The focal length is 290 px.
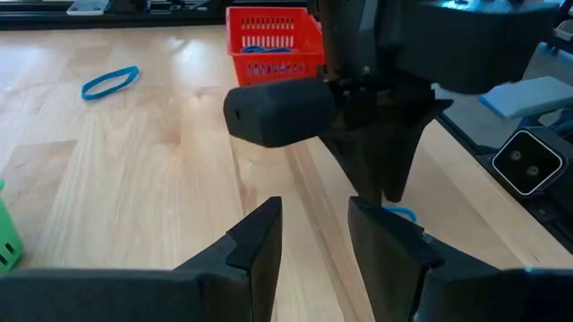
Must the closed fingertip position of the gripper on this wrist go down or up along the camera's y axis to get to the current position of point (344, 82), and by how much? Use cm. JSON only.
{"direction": "up", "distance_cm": 6.5}

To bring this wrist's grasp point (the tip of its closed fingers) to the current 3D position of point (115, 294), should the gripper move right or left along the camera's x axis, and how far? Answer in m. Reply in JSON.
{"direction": "left", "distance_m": 0.031}

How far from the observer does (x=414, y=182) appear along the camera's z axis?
25.5 centimetres

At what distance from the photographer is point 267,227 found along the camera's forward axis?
0.255 ft

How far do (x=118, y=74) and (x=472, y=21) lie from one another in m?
0.373

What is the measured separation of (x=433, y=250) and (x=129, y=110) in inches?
12.74

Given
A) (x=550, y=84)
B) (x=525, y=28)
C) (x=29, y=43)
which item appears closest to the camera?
(x=525, y=28)

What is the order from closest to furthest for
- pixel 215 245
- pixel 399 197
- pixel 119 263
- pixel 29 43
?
1. pixel 215 245
2. pixel 119 263
3. pixel 399 197
4. pixel 29 43

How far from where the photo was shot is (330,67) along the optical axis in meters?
0.173

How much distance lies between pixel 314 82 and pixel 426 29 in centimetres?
5.6

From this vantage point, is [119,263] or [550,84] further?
[550,84]

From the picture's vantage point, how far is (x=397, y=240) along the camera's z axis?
0.233 ft

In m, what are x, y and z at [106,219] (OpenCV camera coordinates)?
(-0.133, 0.041, 0.211)

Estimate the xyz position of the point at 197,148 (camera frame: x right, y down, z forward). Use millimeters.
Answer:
(-85, -14, 270)

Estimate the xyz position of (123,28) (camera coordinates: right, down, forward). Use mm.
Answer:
(-265, -217, 458)

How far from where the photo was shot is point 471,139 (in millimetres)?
305

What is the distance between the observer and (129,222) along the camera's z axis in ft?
0.689

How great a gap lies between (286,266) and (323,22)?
0.154 m

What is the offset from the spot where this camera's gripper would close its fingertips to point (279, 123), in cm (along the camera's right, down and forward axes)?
(-1.4, -3.7, 1.9)

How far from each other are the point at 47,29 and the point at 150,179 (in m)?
0.387

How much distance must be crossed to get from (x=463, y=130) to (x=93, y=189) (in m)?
0.363

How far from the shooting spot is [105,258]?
7.46 inches

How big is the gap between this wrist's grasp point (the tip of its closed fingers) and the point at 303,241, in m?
0.105

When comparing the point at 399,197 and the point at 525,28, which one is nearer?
the point at 525,28

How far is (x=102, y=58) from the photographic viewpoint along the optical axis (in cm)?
38.4

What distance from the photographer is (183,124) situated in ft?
0.965

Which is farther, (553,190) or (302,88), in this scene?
(553,190)
